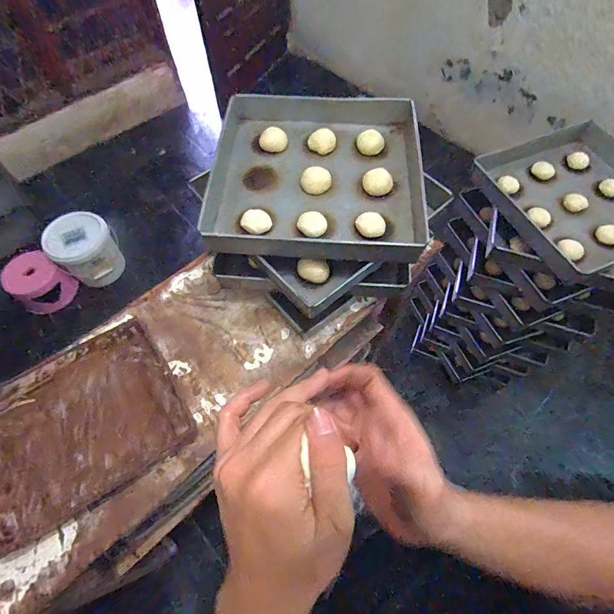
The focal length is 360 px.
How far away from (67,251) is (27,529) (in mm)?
1268

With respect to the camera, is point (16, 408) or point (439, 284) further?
point (439, 284)

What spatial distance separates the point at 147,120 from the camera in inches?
91.60

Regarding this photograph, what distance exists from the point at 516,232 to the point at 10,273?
185.7cm

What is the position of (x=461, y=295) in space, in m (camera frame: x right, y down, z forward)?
(0.498, -0.038, 1.173)

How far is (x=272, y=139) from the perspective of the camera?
2.708 feet

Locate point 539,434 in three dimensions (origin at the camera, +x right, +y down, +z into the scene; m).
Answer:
(0.823, 0.454, 1.294)

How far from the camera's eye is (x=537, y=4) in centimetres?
154.1

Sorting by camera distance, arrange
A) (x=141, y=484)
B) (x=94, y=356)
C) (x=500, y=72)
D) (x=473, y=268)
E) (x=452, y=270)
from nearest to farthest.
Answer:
(x=141, y=484), (x=94, y=356), (x=473, y=268), (x=452, y=270), (x=500, y=72)

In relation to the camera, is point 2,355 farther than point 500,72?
No

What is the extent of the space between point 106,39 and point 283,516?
271.1 cm

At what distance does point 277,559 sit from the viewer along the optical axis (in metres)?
0.197

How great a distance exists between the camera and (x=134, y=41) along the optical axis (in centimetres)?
211.6

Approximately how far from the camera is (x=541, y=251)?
0.924m

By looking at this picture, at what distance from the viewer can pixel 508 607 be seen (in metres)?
0.312

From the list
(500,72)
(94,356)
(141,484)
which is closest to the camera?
(141,484)

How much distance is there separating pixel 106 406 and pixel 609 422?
4.678 ft

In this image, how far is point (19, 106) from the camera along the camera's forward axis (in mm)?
1940

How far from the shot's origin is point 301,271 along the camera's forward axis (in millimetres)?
736

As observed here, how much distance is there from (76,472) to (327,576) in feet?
2.072

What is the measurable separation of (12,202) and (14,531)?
1501 mm

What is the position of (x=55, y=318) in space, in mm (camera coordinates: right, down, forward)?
(-1147, 54, 1666)
